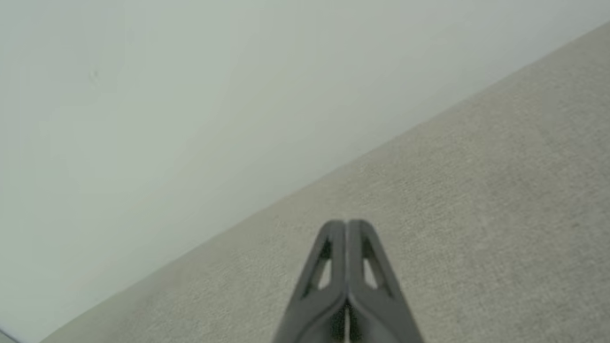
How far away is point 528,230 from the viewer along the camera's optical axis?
0.240 m

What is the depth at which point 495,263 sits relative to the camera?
0.235m

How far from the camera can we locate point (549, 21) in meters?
0.565

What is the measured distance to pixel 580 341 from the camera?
0.578 feet

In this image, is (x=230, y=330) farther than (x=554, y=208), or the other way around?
(x=230, y=330)

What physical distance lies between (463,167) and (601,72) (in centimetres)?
13.6

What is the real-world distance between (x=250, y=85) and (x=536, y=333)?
0.545 meters

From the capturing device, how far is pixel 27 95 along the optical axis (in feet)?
2.358

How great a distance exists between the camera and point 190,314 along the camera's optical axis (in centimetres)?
40.6

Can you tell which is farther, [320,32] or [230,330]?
[320,32]

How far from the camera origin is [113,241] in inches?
32.74

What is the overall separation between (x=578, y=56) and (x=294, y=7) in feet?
1.192

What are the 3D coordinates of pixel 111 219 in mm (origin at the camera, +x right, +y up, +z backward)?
(-351, -88, -808)

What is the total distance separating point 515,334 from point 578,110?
193 mm

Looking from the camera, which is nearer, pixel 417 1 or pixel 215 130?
pixel 417 1

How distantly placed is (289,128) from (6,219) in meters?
0.582

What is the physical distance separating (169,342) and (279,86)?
1.300ft

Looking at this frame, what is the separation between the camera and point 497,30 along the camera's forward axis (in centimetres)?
58.0

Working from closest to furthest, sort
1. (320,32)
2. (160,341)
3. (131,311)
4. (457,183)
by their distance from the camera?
1. (457,183)
2. (160,341)
3. (131,311)
4. (320,32)

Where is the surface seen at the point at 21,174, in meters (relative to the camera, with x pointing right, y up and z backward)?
(-0.493, -0.006, -0.789)

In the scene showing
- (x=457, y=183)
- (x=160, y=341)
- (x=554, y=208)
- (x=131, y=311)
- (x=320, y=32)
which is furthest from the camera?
(x=320, y=32)

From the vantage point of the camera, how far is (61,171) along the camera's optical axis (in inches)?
30.47

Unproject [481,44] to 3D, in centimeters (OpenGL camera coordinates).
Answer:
(24.0, 17.4, -59.1)
